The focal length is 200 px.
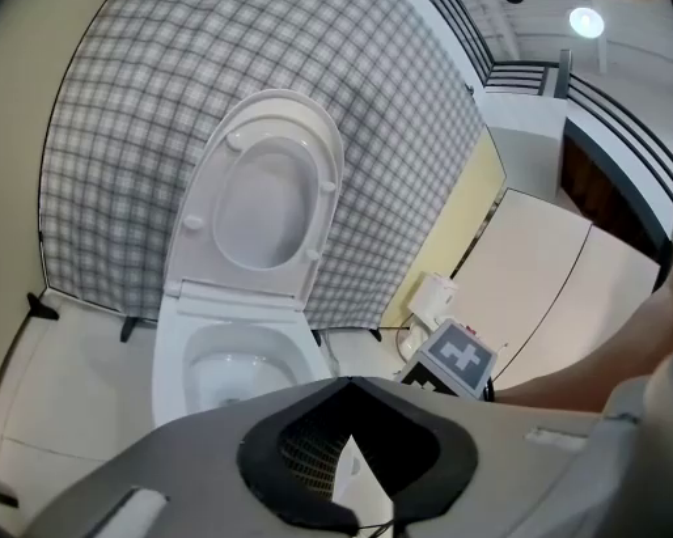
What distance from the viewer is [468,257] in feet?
5.559

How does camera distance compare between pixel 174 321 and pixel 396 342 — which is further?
pixel 396 342

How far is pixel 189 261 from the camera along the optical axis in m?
0.389

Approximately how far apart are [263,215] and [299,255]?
0.142m

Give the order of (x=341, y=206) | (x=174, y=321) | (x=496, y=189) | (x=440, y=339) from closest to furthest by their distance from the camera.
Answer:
1. (x=440, y=339)
2. (x=174, y=321)
3. (x=341, y=206)
4. (x=496, y=189)

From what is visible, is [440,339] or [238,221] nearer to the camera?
[440,339]

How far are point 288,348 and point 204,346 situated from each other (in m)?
0.204

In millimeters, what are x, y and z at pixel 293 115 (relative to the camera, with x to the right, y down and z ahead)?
(-101, -356, 390)

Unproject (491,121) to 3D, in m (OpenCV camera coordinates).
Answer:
(1.787, -1.748, 1.615)

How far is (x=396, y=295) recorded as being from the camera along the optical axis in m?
1.405

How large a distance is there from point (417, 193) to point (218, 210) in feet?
3.255

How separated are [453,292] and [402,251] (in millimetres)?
527

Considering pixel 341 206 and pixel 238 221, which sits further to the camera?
pixel 341 206

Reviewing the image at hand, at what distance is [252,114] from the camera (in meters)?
0.353

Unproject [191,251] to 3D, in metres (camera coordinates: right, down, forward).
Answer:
(-0.321, -0.039, 0.384)

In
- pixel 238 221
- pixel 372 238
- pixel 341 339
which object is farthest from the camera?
pixel 341 339

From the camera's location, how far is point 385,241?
1086 millimetres

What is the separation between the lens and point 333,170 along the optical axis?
48.8cm

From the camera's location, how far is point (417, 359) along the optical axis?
151 mm

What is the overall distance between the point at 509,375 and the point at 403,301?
1116mm

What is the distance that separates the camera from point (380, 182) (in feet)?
2.848

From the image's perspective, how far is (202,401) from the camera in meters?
0.361

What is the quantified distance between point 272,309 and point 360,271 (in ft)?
2.197
